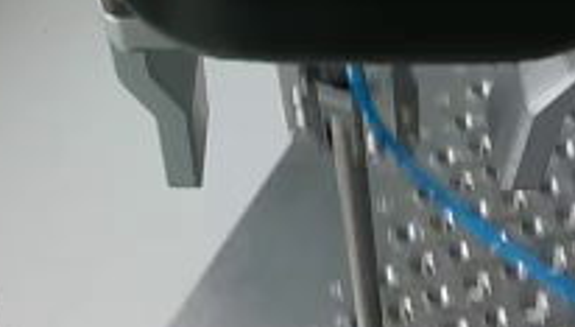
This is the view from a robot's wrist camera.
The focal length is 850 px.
[request] Between pixel <113, 127> and pixel <62, 15>, which is further from where the shot was taken?
[reply] pixel <62, 15>
[request] Between pixel <93, 322> and pixel <473, 163>, which is further from where the shot was taken?
[reply] pixel <93, 322>
[request] Between pixel <252, 143> and pixel <37, 57>, which is further from where the shot was taken?
[reply] pixel <37, 57>
[request] How far are pixel <93, 322> and pixel <37, 57> from each other (cm)? Number only.
[reply] 57
[request] how far between pixel <252, 143> and pixel <341, 311>
(Unit: cm) Number only.
[reply] 96
[request] depth from camera for pixel <341, 311>
(Unit: cm) Number only.
[reply] 29
[request] How far would I have to move to get from pixel <62, 15> to pixel <113, 127> in a straight line (cm)? Number only.
[reply] 34
